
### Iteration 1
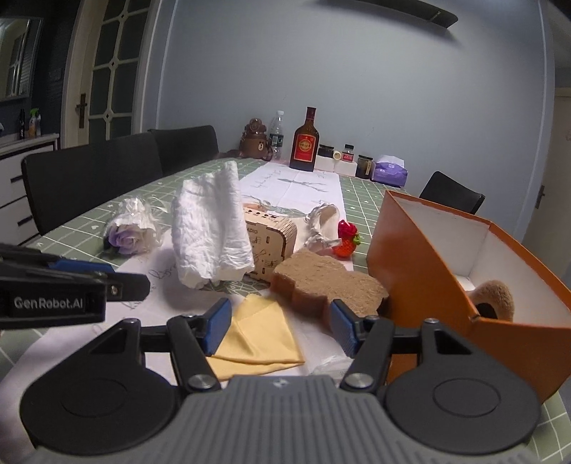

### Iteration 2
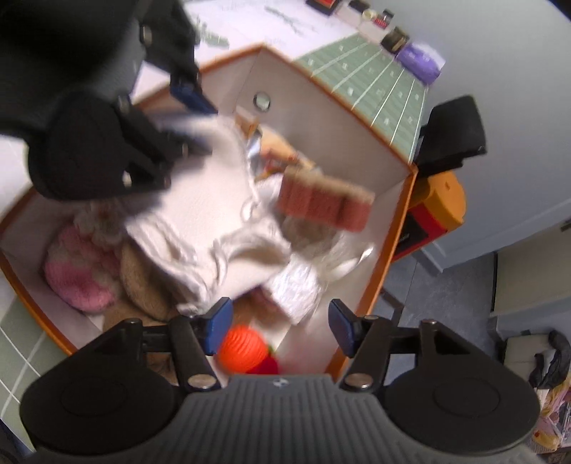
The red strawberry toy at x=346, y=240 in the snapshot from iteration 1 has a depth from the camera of 38 cm.
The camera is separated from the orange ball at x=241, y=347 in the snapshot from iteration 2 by 19 cm.
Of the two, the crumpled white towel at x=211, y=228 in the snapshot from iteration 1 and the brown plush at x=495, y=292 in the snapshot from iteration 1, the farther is the crumpled white towel.
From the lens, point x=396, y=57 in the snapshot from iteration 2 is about 67 cm away.
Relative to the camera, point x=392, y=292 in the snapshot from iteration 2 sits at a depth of 127 cm.
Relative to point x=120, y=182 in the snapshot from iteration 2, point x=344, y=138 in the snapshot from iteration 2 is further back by 16 cm.
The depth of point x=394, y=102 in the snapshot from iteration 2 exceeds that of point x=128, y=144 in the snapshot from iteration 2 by 41 cm.
